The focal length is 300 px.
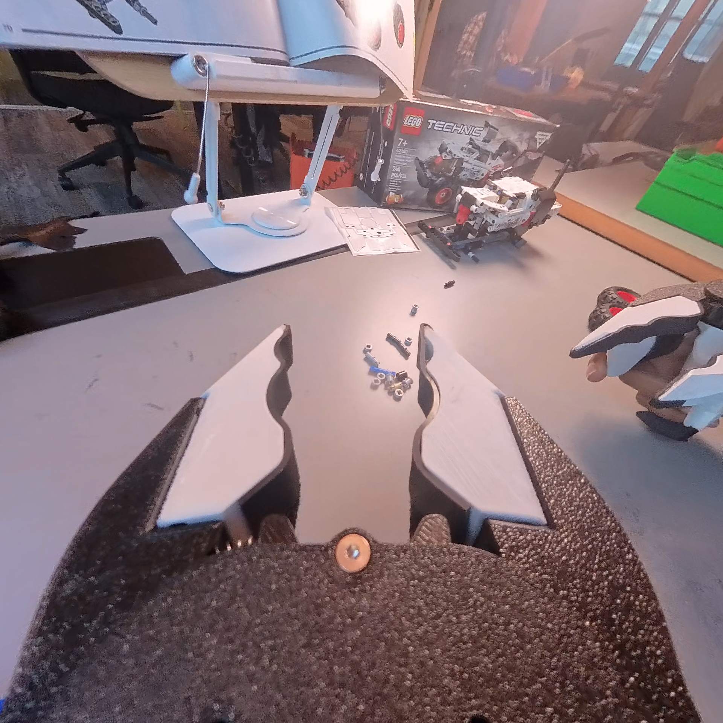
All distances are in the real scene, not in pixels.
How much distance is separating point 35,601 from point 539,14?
0.904m

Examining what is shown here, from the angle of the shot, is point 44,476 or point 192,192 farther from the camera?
point 192,192

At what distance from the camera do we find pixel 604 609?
49 millimetres

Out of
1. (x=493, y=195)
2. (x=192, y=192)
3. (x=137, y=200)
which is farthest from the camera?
(x=137, y=200)

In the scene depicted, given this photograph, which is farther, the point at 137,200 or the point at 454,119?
the point at 137,200

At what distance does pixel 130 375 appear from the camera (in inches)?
9.24

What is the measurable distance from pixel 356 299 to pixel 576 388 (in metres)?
0.244

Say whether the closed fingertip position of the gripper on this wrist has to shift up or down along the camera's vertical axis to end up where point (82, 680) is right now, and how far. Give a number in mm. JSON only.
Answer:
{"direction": "down", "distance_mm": 57}

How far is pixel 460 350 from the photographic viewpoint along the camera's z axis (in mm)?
314

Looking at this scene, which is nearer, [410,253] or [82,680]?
[82,680]

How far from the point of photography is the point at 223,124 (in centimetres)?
215.9

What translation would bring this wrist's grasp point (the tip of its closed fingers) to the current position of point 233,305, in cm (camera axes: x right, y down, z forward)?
(-12.8, -4.2, 15.1)

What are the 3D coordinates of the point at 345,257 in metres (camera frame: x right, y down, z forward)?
(-0.021, -0.135, 0.394)

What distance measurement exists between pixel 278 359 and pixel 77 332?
253mm

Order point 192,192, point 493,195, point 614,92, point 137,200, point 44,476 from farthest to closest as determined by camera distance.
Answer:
1. point 614,92
2. point 137,200
3. point 493,195
4. point 192,192
5. point 44,476

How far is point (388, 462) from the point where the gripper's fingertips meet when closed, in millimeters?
115

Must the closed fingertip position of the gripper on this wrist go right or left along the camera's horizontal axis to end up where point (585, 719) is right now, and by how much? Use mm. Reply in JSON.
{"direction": "right", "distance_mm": 27}

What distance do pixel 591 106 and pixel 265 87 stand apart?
188.1 centimetres

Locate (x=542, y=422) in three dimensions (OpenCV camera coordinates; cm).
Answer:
(16.1, 5.4, 27.0)

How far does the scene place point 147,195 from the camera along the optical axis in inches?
69.30

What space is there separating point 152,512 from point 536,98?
1.398m

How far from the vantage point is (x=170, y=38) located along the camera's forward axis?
0.212 meters

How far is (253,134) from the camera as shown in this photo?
6.273 feet

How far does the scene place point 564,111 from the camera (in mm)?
1213

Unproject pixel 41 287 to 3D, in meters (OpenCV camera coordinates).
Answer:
(-0.293, -0.067, 0.278)

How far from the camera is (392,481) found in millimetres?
214

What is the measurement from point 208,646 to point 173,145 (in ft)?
10.289
